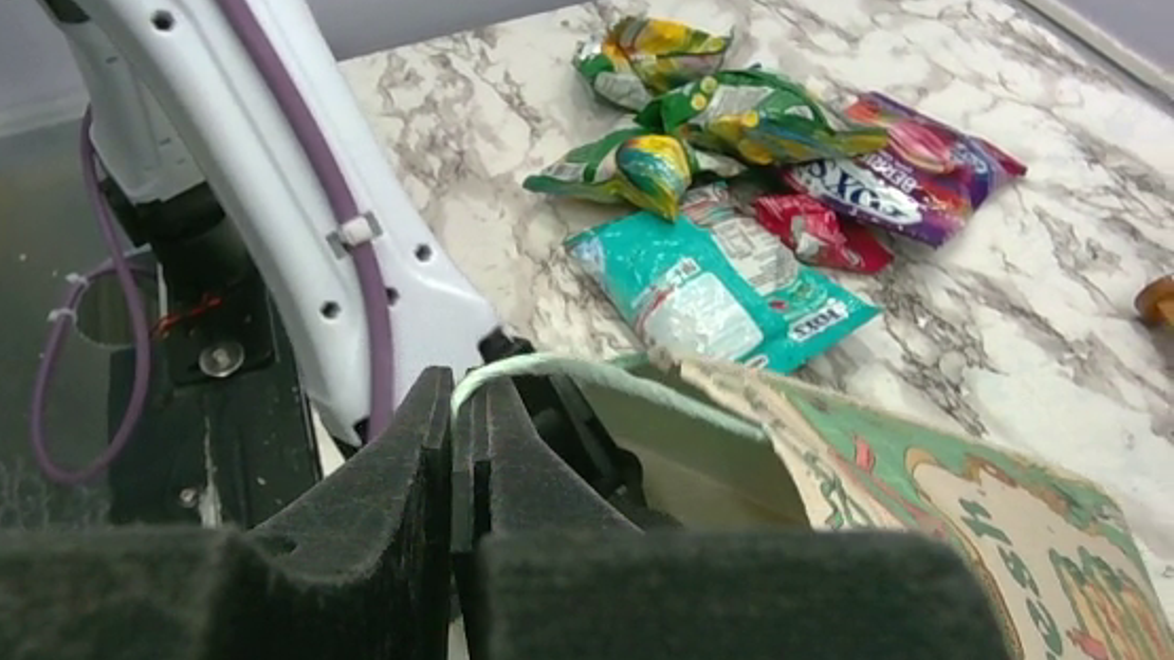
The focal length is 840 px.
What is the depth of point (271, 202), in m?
0.241
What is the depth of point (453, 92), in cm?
75.0
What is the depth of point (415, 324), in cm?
25.7
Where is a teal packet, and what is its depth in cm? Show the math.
Pixel: (705, 284)
Endpoints: (624, 218), (805, 361)
Size in the image = √((805 - 624)² + (361 - 218)²) = 231 px
Actual size ≈ 15.0 cm
Depth = focal length × actual size / size in the image = 840 × 15.0 / 231 = 54.5 cm
